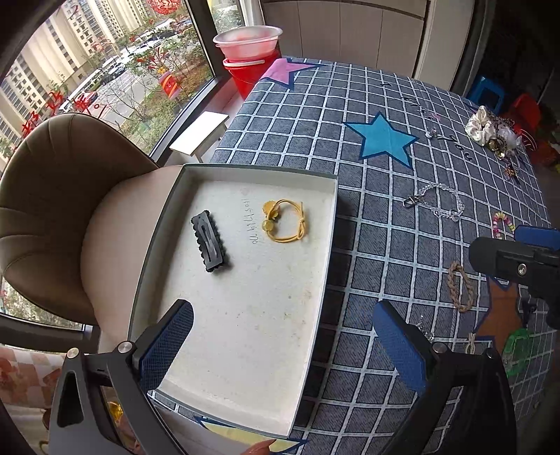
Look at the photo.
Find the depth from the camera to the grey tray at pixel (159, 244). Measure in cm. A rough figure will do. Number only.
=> 25
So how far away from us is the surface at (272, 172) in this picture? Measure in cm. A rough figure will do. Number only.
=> 26
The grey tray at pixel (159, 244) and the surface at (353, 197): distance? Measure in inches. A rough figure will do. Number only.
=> 10
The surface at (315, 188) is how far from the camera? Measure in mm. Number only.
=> 264
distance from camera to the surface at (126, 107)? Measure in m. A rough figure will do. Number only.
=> 0.65
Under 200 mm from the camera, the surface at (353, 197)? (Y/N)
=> N
